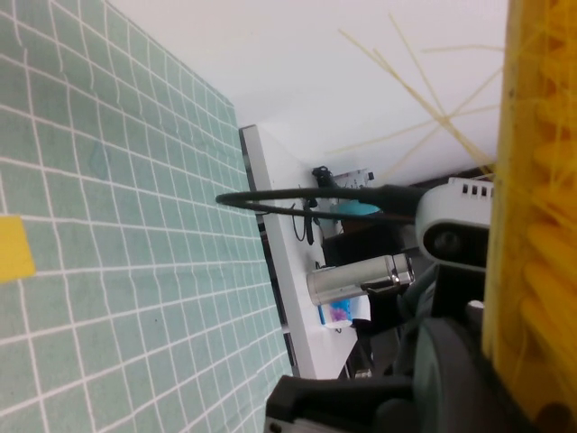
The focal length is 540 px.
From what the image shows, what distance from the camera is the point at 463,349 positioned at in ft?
0.313

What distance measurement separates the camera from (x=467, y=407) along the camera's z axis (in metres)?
0.078

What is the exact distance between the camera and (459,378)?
0.282 feet

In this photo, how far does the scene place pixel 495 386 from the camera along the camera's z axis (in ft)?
0.274

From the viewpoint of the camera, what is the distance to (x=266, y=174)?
1.080 meters

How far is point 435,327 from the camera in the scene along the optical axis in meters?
0.109

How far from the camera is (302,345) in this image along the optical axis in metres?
1.044
